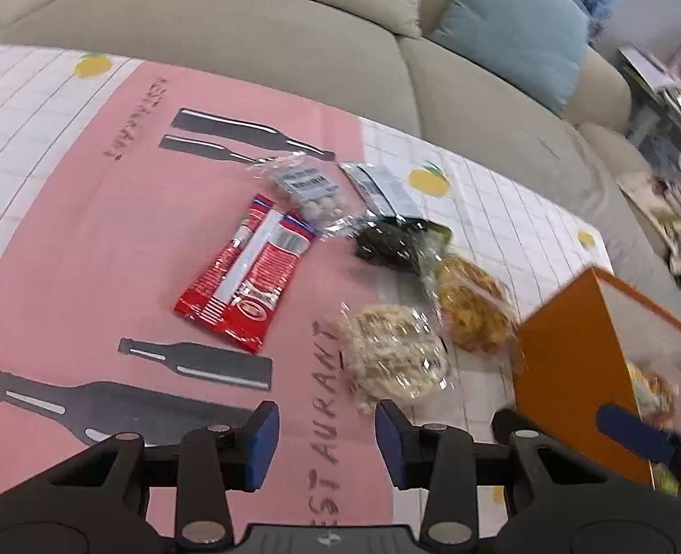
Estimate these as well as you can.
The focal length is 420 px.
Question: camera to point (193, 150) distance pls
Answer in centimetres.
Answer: 36.1 cm

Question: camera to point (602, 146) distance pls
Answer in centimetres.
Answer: 111.8 cm

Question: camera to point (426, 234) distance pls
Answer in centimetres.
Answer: 36.7 cm

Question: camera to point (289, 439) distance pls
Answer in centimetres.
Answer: 23.8 cm

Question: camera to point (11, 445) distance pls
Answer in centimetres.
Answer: 16.3 cm

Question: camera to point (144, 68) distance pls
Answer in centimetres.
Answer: 42.4 cm

